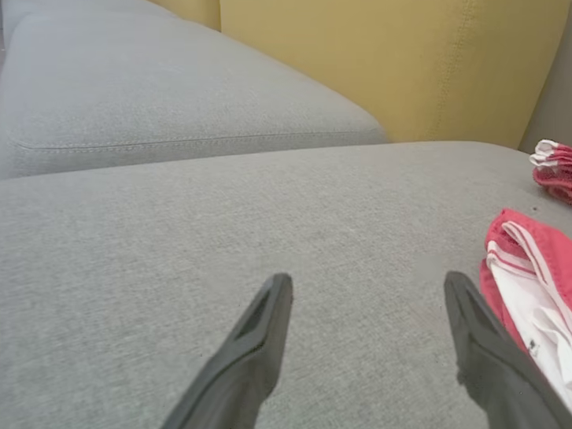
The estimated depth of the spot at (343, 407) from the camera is 142 millimeters.
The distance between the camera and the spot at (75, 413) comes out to 139 millimeters.
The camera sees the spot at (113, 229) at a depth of 242 millimeters.
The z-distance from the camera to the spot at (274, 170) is 344 millimeters.
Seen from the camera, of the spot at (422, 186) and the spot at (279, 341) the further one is the spot at (422, 186).
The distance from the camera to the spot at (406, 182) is 338 millimeters.
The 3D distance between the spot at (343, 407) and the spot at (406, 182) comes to 239 millimeters.
